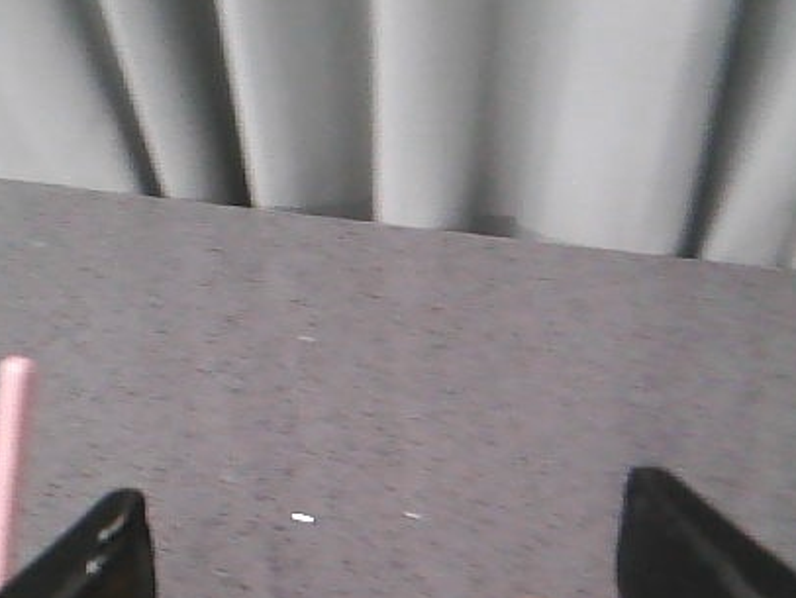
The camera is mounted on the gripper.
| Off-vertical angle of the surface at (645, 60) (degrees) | 5° |
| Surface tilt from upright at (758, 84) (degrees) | 2° |
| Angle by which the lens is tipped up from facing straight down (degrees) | 46° |
